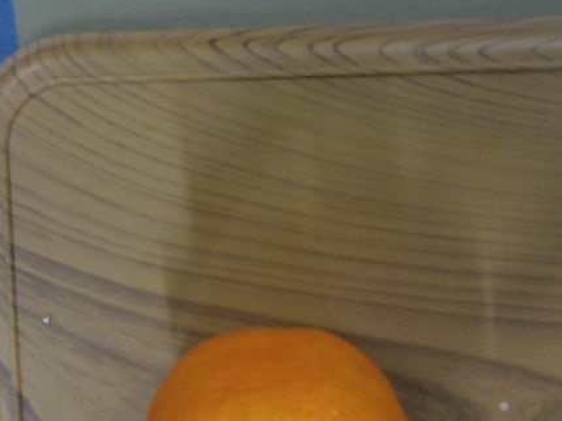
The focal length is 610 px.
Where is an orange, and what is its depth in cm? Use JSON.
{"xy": [252, 378], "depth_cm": 13.8}
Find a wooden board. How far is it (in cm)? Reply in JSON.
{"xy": [416, 190], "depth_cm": 17.1}
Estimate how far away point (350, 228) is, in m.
0.172
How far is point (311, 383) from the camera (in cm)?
13.5
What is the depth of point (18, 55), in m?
0.176
